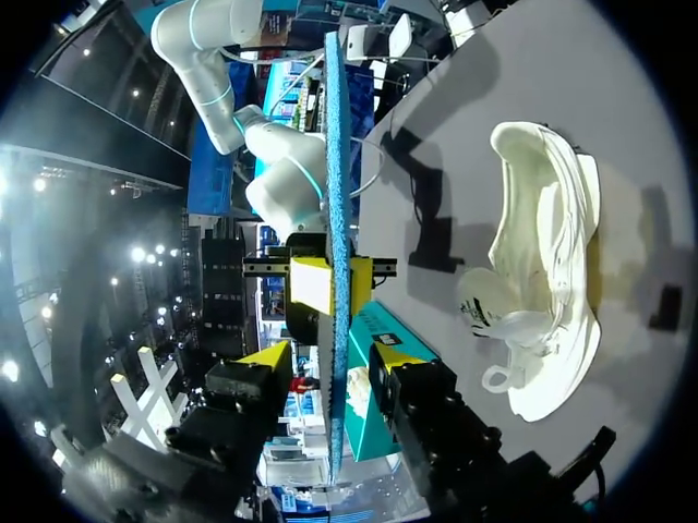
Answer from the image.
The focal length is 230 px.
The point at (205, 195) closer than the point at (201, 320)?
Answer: Yes
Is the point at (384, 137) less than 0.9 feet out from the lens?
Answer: No
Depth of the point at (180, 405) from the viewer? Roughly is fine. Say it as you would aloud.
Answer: Thirteen feet
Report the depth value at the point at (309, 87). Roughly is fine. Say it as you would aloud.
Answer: Seven feet
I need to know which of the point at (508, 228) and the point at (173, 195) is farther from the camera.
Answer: The point at (173, 195)
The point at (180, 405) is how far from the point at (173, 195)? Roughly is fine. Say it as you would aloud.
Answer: Eighteen feet
